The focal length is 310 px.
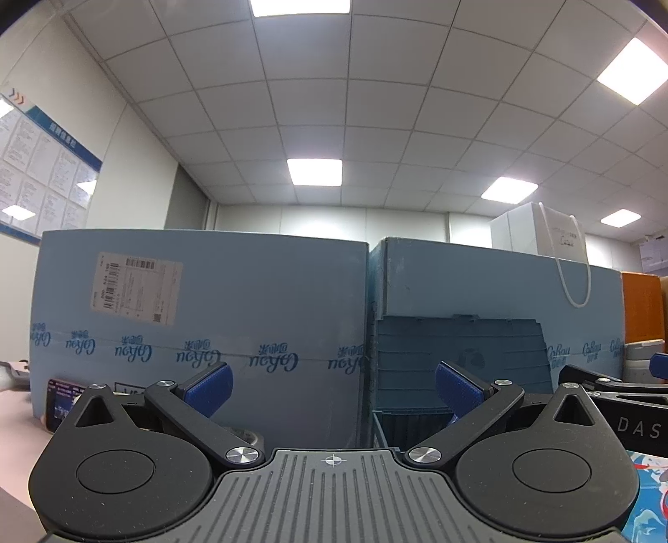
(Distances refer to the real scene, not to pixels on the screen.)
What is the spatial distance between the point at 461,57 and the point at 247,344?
2.225 metres

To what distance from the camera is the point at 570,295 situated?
1.179 ft

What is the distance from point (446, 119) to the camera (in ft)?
7.411

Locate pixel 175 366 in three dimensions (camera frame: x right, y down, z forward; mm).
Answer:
(-184, 89, 316)

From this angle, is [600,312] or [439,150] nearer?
[600,312]

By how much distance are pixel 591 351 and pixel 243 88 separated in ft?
8.533

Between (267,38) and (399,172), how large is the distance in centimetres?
214.5

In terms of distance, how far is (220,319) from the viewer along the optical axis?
0.331 metres

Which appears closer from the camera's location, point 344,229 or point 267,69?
point 267,69

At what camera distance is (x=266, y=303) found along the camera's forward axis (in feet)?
1.118

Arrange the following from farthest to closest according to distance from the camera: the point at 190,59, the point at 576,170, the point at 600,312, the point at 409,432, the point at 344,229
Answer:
the point at 344,229 > the point at 576,170 > the point at 190,59 > the point at 600,312 > the point at 409,432

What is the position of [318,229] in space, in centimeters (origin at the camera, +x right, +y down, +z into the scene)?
(-23.8, -82.4, 426.3)

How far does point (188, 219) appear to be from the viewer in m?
3.572

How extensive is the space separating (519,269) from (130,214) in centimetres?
298.4

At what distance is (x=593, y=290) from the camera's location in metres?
0.368

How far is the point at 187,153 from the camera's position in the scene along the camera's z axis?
2923 mm

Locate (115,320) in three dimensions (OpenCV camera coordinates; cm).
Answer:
(-26.9, 3.9, 30.9)

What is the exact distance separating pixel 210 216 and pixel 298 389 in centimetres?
442.9

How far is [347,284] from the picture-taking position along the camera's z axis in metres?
0.355

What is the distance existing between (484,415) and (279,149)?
3.283 meters

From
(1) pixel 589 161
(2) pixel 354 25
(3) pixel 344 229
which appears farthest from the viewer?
(3) pixel 344 229

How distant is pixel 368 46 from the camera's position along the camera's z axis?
62.01 inches

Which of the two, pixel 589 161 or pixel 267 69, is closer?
pixel 267 69
